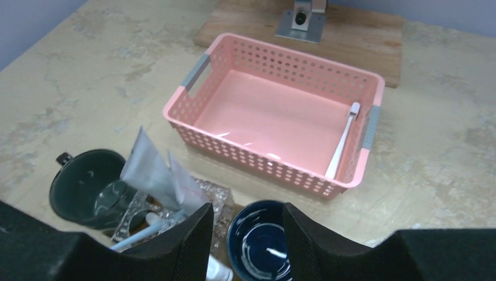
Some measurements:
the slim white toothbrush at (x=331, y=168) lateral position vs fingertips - 13.3 centimeters right
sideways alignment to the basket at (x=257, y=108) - 1.6 centimeters right
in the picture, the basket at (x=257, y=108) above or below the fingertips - above
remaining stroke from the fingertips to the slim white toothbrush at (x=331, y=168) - 19.3 centimeters
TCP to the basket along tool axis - 31.5 centimeters
